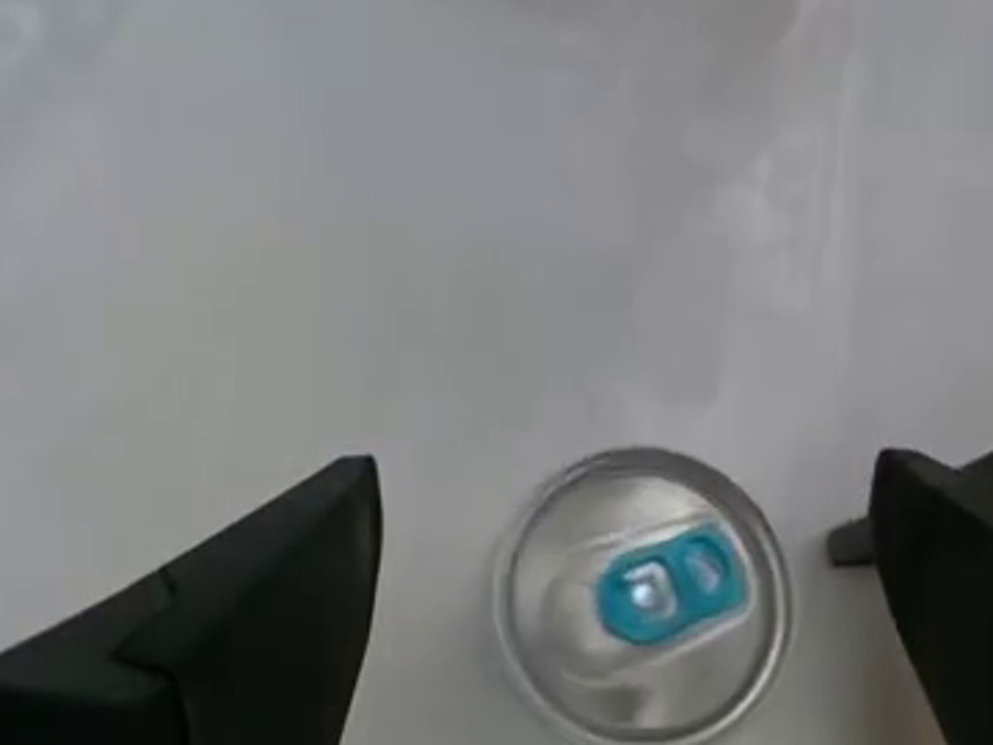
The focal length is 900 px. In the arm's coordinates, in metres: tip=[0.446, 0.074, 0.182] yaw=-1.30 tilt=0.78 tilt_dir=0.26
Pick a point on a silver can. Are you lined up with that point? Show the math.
Silver can: pixel (657, 644)
Where the gripper would land, going straight down: (570, 670)
Gap right in the picture ≈ 0.010 m
Gap up in the picture ≈ -0.008 m, ignoring height (the point only appears above the landing spot because of the viewpoint)
Picture right, in the arm's axes = (cos(yaw), sin(yaw)) = (cos(-1.30), sin(-1.30)) = (0.267, -0.964)
Picture up, in the arm's axes = (-sin(yaw), cos(yaw)) = (0.964, 0.267)
Move = gap right · picture right + gap up · picture up = 0.010 · (0.267, -0.964) + (-0.008) · (0.964, 0.267) = (-0.005, -0.012) m
Target = tip + move = (0.446, 0.074) + (-0.005, -0.012) = (0.441, 0.062) m
Length of the move = √((-0.005)² + (-0.012)²) = 0.013 m
Lined up (within 0.02 m)? 0.013 < 0.02, so yes
